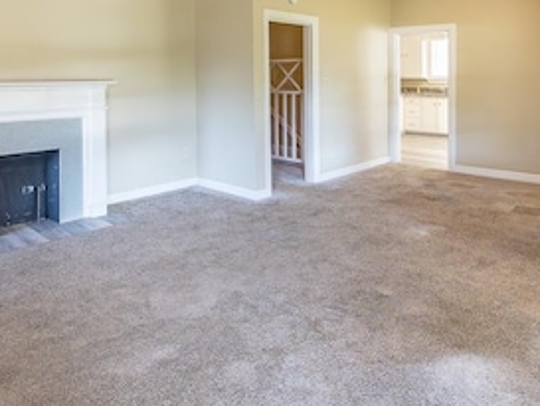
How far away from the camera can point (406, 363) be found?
99.0 inches

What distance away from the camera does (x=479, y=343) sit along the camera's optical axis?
2.71 meters

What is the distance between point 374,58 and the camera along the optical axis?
7.33m

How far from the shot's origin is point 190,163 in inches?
241

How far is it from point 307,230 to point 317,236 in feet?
0.57

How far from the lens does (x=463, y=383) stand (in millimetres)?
2363

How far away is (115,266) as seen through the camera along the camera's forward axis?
368 centimetres

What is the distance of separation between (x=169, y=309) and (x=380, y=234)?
214 centimetres

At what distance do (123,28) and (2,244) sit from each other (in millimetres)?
2487

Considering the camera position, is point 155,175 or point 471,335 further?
point 155,175

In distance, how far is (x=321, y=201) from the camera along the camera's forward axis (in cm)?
560

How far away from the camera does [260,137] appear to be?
5.50 metres

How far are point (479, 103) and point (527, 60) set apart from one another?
2.57ft

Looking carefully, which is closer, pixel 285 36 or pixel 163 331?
pixel 163 331

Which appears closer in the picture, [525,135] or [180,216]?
[180,216]

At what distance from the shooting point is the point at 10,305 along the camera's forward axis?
303 cm

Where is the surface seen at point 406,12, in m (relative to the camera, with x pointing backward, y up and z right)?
(-7.38, 2.78, 1.96)

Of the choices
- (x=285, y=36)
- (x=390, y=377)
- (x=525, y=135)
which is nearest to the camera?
(x=390, y=377)

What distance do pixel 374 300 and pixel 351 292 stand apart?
0.55ft

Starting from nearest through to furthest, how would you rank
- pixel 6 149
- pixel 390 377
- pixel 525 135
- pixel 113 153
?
pixel 390 377 → pixel 6 149 → pixel 113 153 → pixel 525 135

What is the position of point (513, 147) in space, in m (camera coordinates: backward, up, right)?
(-6.80, 0.75, 3.11)

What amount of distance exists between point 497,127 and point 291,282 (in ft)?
15.5

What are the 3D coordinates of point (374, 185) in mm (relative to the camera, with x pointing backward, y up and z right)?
(-6389, 246, 1257)
